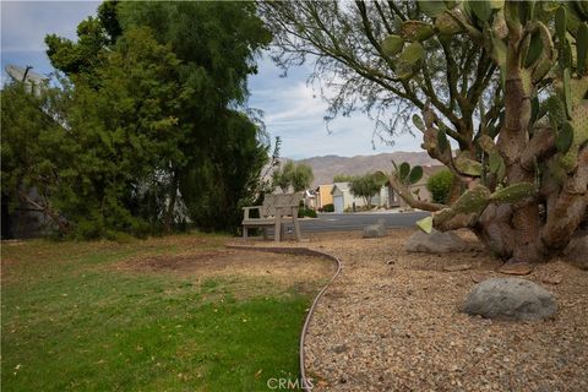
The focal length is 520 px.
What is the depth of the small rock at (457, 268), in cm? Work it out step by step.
Endpoints: (442, 269), (471, 266)
Real size ≈ 33.3 cm
Size in the image = √((471 - 442)² + (269 - 266)²) = 29 px
Distance from the camera = focal length · real size / size in the image = 520 · 33.3 / 29 = 597.1 cm
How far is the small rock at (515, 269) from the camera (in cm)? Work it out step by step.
Endpoints: (498, 268), (532, 268)
Real size ≈ 35.1 cm
Size in the image = 532 - 498 = 34 px
Distance from the camera = focal length · real size / size in the image = 520 · 35.1 / 34 = 536.8 cm
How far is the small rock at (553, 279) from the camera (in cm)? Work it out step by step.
Endpoints: (541, 280), (562, 278)
Real size ≈ 20.2 cm
Size in the image = √((562 - 541)² + (280 - 278)²) = 21 px
Distance from the camera = focal length · real size / size in the image = 520 · 20.2 / 21 = 500.2 cm
